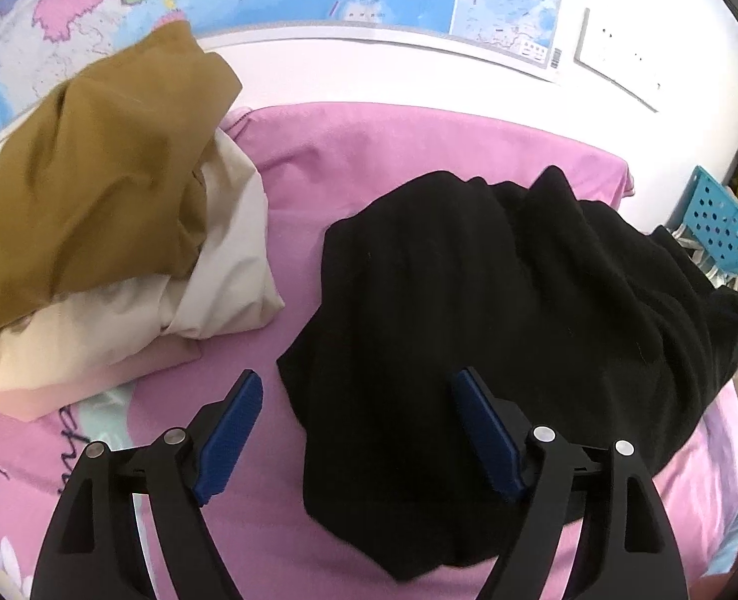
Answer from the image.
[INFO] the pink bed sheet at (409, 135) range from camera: 0.268 metres
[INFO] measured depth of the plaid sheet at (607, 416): not in the image
